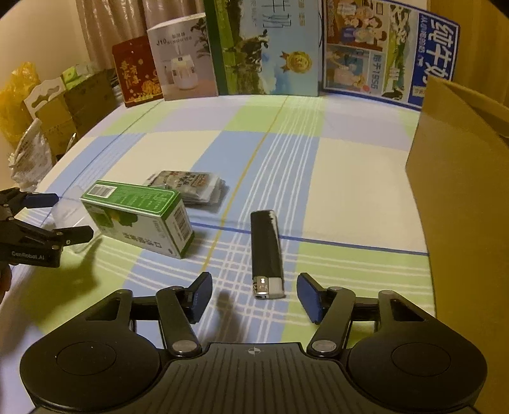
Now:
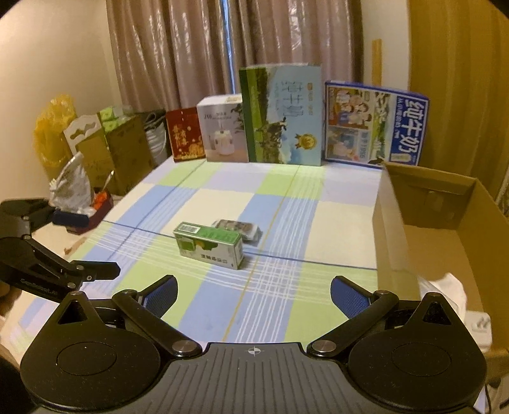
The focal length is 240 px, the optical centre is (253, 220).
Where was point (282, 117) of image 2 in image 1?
[262, 30]
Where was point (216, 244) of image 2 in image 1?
[135, 216]
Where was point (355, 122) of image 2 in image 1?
[365, 40]
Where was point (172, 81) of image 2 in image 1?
[142, 31]
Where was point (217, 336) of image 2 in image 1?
hidden
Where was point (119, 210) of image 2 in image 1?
[52, 176]
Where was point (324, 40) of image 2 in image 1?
out of view
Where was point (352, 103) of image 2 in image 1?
[360, 15]
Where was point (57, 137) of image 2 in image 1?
[17, 108]
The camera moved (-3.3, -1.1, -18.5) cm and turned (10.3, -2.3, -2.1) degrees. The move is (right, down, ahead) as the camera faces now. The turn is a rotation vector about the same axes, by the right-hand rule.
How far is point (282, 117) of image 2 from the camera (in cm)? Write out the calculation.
In image 1: (262, 30)
Lens distortion: too large to triangulate
Depth ≈ 56.4 cm
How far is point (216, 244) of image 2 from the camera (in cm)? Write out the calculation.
In image 1: (135, 216)
Lens distortion: too large to triangulate
Depth ≈ 36.9 cm
